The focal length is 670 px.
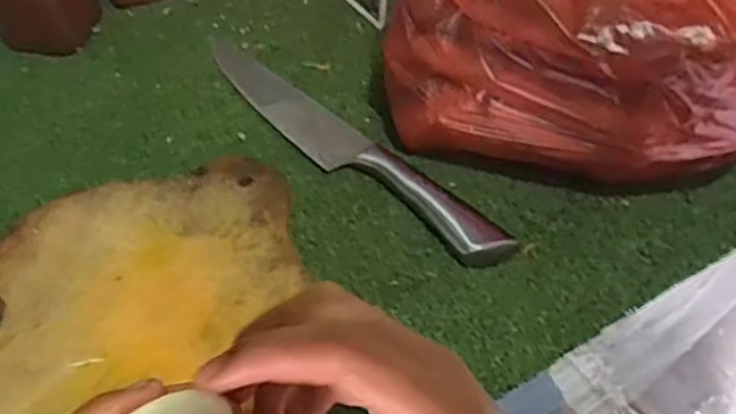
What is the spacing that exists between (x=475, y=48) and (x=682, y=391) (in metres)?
1.069

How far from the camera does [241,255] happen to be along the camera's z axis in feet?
1.425

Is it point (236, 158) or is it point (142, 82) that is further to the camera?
point (142, 82)

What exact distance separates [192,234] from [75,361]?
112 mm

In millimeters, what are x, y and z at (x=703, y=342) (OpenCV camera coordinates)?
(562, 233, 1165)

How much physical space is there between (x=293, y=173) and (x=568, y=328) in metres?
0.221

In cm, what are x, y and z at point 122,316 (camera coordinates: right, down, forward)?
(-15.5, 6.9, 40.3)

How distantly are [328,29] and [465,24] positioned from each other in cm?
21.5

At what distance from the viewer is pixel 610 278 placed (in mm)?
463

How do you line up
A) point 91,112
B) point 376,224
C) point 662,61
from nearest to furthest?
point 662,61 < point 376,224 < point 91,112

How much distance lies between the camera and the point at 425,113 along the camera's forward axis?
485 millimetres

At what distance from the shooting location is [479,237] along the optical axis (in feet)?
1.490

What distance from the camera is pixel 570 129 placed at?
441mm

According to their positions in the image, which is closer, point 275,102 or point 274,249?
point 274,249

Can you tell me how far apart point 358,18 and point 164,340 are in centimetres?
36.0

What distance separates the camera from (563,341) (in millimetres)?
432

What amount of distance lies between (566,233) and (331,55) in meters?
0.253

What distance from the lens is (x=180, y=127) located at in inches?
20.82

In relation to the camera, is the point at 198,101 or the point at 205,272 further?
the point at 198,101

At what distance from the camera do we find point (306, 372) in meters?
0.186

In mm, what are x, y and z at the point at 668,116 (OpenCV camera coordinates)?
(170, -50, 408)

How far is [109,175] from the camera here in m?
0.501

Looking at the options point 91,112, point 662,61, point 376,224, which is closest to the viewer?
point 662,61
